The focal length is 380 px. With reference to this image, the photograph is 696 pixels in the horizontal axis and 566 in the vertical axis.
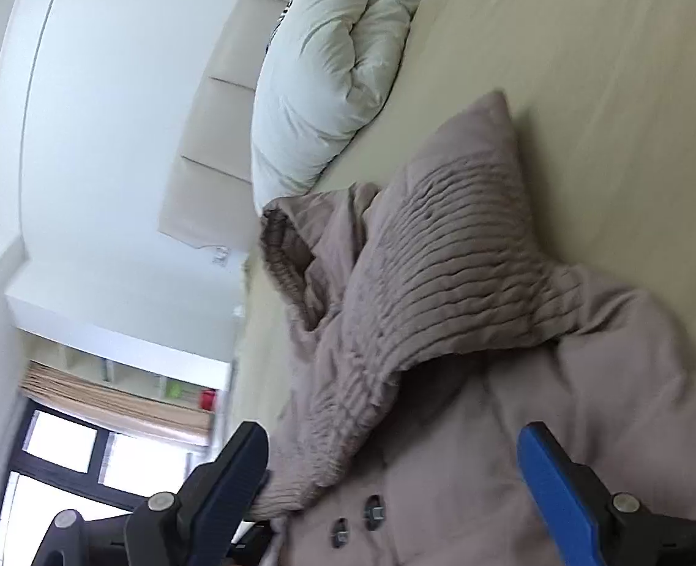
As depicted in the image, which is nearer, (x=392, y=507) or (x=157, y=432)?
(x=392, y=507)

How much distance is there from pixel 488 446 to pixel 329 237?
28.0cm

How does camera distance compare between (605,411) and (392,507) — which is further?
(392,507)

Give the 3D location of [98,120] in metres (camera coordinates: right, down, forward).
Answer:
(-1.360, -0.900, 1.561)

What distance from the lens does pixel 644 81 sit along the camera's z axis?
115 mm

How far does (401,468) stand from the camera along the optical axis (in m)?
0.20

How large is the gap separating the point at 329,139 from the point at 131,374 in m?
2.46

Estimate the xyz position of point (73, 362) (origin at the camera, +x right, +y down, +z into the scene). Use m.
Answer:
(-2.068, 0.516, 2.204)

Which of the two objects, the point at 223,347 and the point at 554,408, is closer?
the point at 554,408

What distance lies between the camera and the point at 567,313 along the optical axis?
0.419 ft

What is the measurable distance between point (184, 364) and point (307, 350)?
6.728 feet

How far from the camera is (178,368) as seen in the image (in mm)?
2194

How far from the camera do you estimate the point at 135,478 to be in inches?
82.52

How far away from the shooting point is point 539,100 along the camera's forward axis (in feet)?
0.65

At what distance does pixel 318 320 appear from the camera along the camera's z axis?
0.46m

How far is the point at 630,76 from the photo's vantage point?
0.12m

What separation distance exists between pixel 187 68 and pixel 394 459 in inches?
74.79

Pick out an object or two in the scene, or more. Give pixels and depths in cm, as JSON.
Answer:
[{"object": "bed", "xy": [663, 81], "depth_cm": 10.4}, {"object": "dark buttons", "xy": [373, 511], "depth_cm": 21.5}, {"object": "padded headboard", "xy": [218, 101], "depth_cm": 148.9}, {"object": "white duvet", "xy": [340, 45], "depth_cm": 54.4}]
